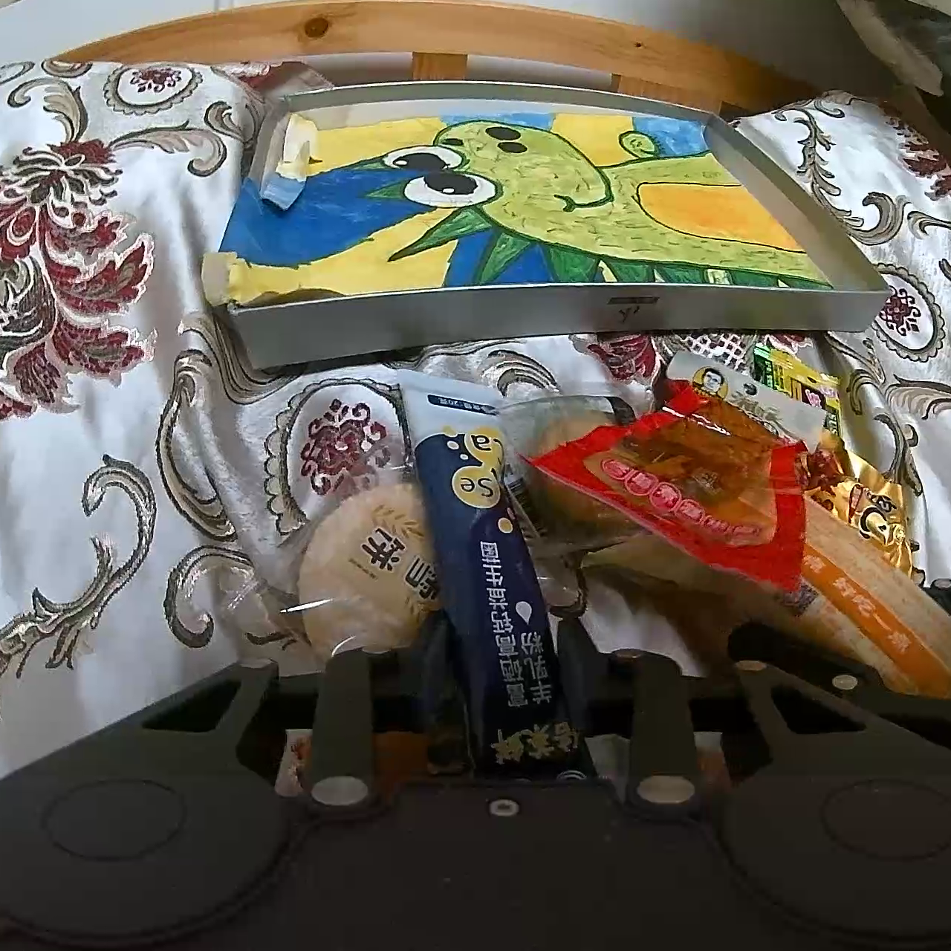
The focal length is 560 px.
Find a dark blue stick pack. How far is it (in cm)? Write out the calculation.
Position in the image: (498, 580)
Endpoints: (440, 593), (535, 569)
Size in pixels = √((535 - 440)² + (593 - 569)²) = 98 px
Actual size ≈ 2.9 cm
Depth = focal length · actual size / size in pixels = 560 · 2.9 / 98 = 16.6 cm
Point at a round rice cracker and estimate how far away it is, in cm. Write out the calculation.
Position in the image: (368, 573)
Endpoints: (297, 580), (432, 558)
Size in pixels = √((432 - 297)² + (580 - 558)²) = 137 px
Actual size ≈ 4.1 cm
Depth = focal length · actual size / size in pixels = 560 · 4.1 / 137 = 16.8 cm
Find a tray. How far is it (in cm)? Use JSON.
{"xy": [550, 320], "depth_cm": 23.2}
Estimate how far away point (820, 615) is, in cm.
13.7
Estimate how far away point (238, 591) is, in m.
0.17
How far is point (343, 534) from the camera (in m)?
0.16
